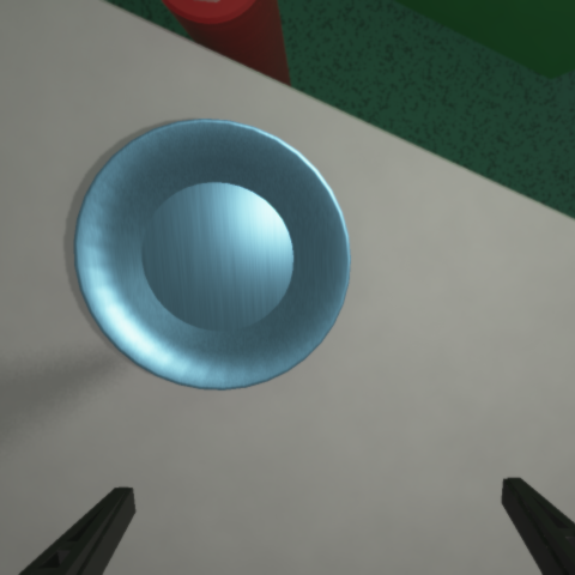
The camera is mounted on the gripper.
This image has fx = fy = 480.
Along the direction of approach, how far does the plate at (212, 254) lie ahead of the tips? (in mm) Number only.
Answer: 281
vertical offset, wrist-cam image, gripper line to the plate at (212, 254)
(in mm)
Answer: 23 up
Sideways distance, fingertips to the point at (272, 409)? (in mm)
Answer: 40 left
Vertical offset of the point at (58, 77) w.r.t. gripper axis, tool frame. (in mm)
Answer: 162 up
Lateral offset, tool tip to the plate at (212, 254)? (in mm)
Answer: 86 left
How far to the left or right of where the gripper is pointing is the point at (58, 77)? (in mm)
Answer: 199 left
How far is the point at (58, 77) in front of your fingers, counting only the gripper's forward direction? (in mm) Number only.
Answer: 284
